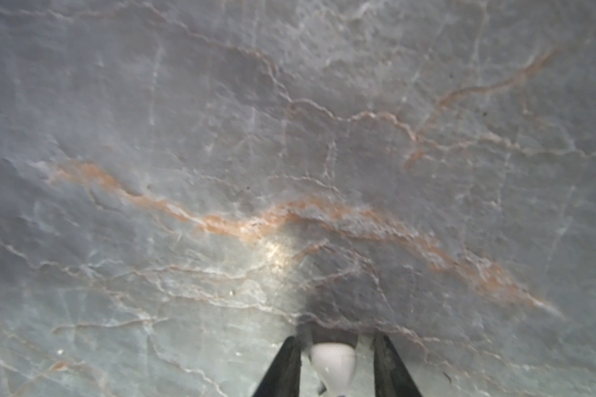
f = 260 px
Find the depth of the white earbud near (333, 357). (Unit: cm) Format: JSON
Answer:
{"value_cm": 9.4}
